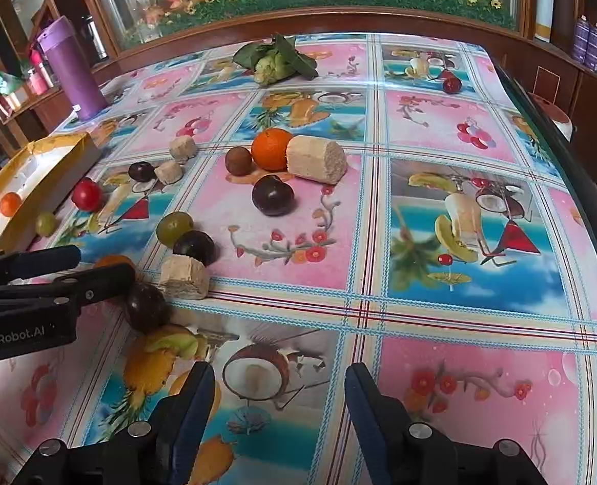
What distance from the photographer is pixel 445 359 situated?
0.135m

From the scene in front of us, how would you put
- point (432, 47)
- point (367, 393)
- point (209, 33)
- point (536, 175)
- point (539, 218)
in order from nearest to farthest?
point (367, 393)
point (539, 218)
point (536, 175)
point (432, 47)
point (209, 33)

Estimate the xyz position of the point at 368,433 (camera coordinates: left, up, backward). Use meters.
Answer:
(-0.022, -0.055, -0.080)

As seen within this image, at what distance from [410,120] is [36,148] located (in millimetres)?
501

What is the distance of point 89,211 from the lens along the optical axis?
248 millimetres

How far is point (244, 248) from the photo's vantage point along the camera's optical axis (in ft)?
0.642

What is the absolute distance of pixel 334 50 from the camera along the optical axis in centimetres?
41.3

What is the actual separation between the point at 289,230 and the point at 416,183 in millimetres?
101

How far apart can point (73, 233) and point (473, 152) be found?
36.7 centimetres

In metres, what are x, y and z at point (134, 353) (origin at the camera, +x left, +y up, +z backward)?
(0.094, -0.061, -0.155)

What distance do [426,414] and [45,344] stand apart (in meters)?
0.169

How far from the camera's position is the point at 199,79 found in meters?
0.448

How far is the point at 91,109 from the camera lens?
0.460 metres

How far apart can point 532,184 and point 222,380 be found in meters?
0.273

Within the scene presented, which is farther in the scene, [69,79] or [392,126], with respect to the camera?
[69,79]

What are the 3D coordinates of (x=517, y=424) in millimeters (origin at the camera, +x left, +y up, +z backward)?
(-109, -81, -105)

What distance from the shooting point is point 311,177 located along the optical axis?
222 mm

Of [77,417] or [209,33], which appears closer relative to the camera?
[77,417]

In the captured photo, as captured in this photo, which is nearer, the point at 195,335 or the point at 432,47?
the point at 195,335

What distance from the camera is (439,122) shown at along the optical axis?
275 mm

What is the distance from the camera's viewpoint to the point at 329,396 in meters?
0.131

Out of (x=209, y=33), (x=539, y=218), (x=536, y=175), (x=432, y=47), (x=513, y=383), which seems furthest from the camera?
(x=209, y=33)
